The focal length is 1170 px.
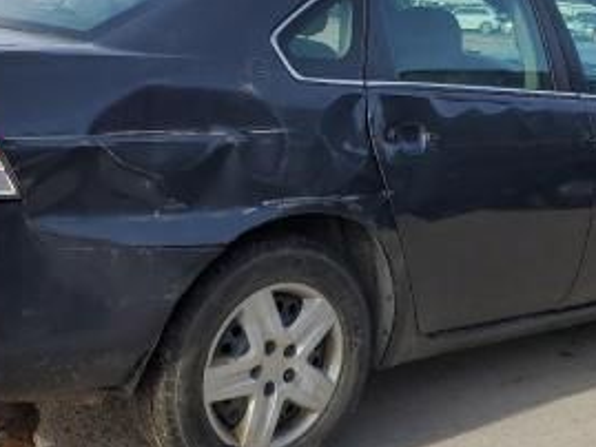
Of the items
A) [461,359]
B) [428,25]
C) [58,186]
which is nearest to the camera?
[58,186]

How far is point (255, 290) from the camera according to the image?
327 centimetres

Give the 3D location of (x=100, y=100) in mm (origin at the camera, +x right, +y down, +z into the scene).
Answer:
(-499, -311, 2948)

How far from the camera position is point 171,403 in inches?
125

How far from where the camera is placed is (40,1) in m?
3.52

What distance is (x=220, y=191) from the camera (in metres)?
3.14

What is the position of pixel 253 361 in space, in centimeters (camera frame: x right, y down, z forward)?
(-13, 39, 334)

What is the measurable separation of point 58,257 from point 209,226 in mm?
430

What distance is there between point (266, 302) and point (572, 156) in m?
1.39

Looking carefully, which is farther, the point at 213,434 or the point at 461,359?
the point at 461,359

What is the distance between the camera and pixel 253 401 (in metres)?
3.37

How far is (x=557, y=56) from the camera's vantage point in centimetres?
418

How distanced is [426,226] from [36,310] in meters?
1.32

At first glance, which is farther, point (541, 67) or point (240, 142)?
point (541, 67)

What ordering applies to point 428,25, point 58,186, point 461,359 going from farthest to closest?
point 461,359, point 428,25, point 58,186

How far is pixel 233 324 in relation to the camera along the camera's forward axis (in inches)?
130

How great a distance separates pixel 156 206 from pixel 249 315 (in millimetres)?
465

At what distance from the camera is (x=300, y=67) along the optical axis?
3375 millimetres

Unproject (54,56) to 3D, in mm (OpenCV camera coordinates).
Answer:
(-616, -422, 2940)

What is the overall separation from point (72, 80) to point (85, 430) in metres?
1.33

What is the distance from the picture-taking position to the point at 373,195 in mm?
3489

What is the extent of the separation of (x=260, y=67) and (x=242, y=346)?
79cm

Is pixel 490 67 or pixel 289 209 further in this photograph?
pixel 490 67
